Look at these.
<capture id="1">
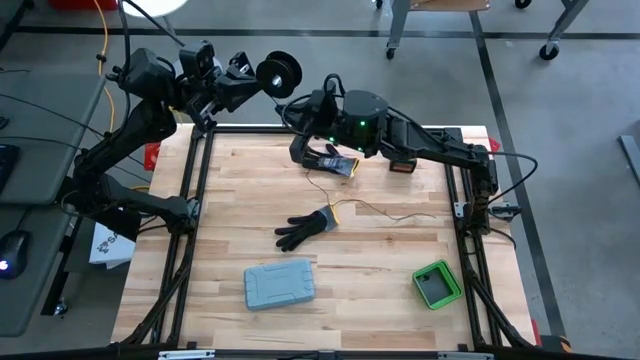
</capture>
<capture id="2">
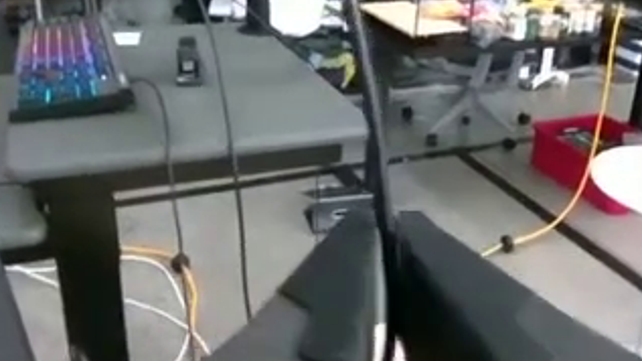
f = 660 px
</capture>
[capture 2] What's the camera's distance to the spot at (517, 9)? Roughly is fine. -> 2.2 m
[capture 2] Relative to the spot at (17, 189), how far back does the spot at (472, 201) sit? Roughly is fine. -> 1.9 m
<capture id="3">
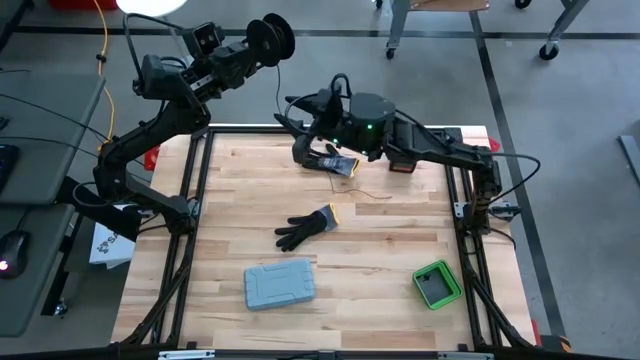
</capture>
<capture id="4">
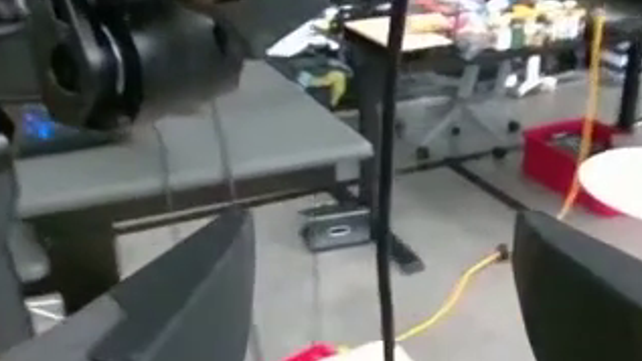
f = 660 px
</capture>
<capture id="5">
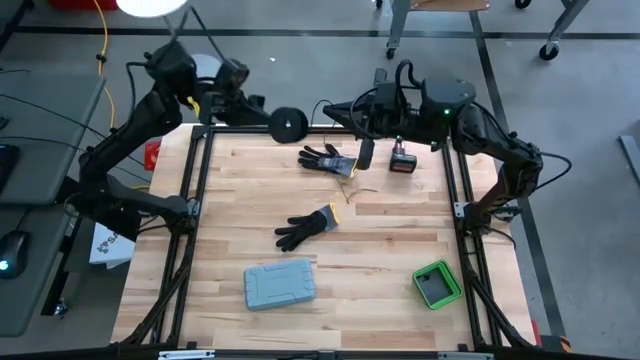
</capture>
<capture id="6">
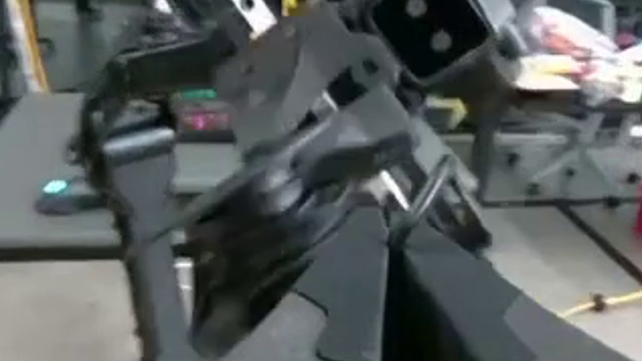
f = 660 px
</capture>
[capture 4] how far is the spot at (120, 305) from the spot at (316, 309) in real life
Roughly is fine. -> 2.2 m
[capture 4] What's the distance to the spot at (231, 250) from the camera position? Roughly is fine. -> 0.1 m
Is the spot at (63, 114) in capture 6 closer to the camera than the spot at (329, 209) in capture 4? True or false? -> True
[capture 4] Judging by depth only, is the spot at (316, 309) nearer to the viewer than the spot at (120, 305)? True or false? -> False
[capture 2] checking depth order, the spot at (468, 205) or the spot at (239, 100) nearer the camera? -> The spot at (239, 100)
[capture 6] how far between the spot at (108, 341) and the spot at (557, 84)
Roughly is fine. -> 1.7 m
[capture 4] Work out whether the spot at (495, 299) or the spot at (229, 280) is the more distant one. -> The spot at (495, 299)
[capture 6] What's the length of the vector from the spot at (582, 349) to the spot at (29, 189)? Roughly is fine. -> 1.1 m
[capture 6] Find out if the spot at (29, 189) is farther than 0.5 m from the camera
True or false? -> True
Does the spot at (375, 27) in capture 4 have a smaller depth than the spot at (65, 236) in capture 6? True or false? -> False
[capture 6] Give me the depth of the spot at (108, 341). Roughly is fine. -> 2.1 m
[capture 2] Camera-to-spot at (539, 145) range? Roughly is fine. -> 3.0 m
